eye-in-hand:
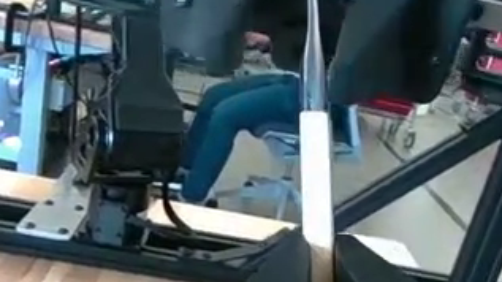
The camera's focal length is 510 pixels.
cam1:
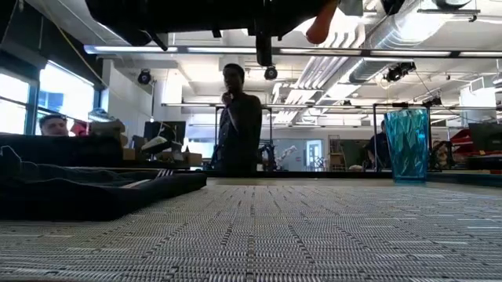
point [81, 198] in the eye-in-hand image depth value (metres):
0.545
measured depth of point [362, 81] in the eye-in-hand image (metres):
0.157
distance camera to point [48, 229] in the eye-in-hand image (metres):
0.478
